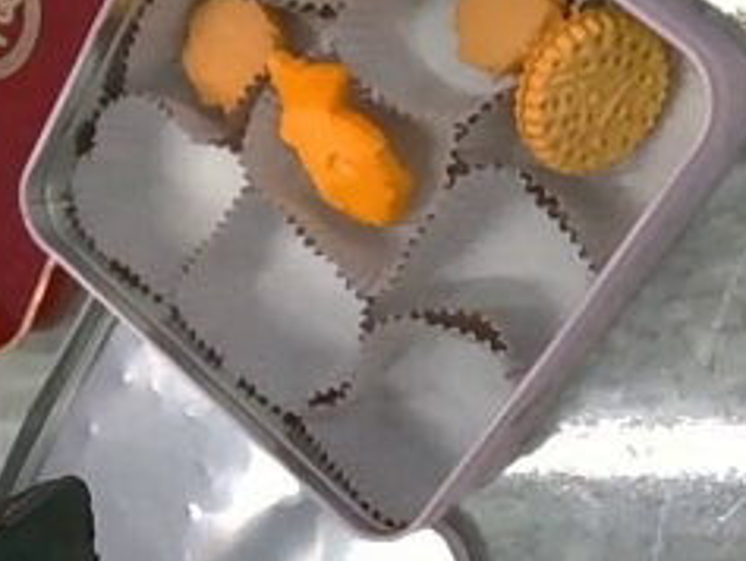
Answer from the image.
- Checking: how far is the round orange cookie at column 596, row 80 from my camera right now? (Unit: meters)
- 0.348 m from the camera.
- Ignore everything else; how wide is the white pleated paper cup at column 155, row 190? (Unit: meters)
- That'd be about 0.051 m.
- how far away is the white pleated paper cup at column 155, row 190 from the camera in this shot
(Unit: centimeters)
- 43.5 cm, roughly.
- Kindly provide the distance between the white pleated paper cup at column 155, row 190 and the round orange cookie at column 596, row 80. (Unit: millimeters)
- ~172 mm
